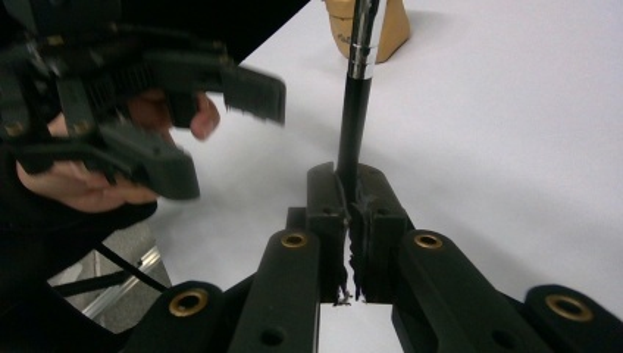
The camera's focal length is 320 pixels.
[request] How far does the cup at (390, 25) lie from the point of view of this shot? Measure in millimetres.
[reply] It's about 320 millimetres away.
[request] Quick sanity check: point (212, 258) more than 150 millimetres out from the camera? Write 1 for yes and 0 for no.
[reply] 1
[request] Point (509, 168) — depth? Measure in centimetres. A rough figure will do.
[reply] Maybe 21 centimetres.
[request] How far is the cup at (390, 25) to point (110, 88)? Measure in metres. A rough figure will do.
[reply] About 0.26 metres.
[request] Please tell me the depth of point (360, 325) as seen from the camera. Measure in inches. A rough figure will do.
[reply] 8 inches or so.
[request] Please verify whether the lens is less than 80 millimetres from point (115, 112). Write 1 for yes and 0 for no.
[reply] 0
